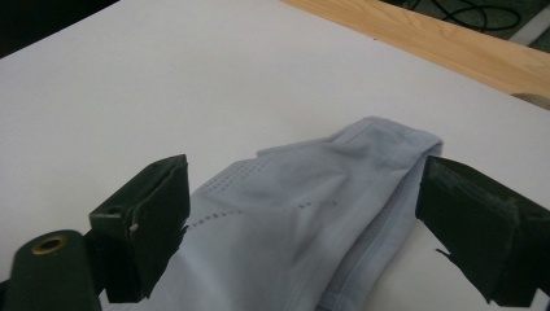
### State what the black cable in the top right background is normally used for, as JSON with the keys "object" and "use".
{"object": "black cable", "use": "carrying electrical power or signals"}

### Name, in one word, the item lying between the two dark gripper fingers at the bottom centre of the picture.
Fabric

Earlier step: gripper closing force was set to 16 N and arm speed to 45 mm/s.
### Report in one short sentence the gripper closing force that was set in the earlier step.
The gripper closing force was set to 16 N.

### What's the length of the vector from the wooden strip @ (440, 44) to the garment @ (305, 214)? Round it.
27 centimetres

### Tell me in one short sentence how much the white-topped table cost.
I can't tell the table's price from the photo.

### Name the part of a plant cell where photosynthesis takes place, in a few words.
The chloroplast

